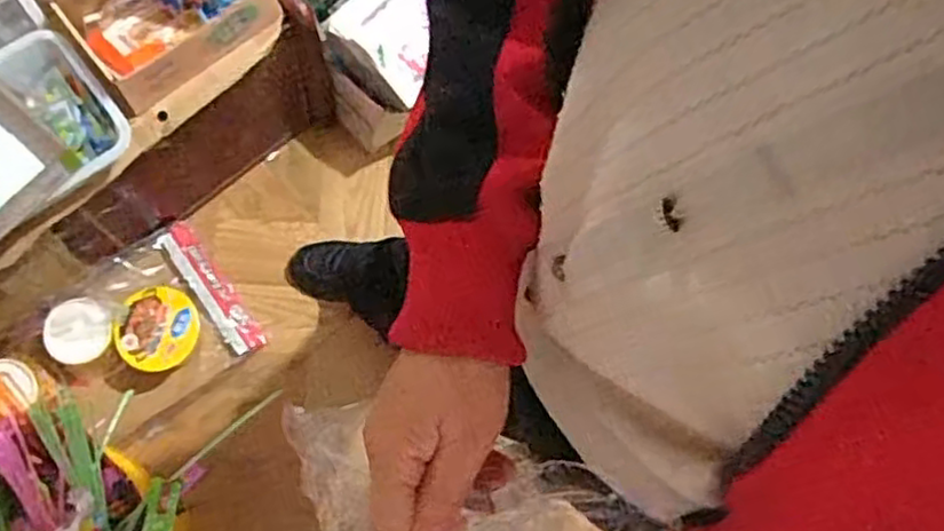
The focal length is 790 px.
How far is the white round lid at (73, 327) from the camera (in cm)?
125.3
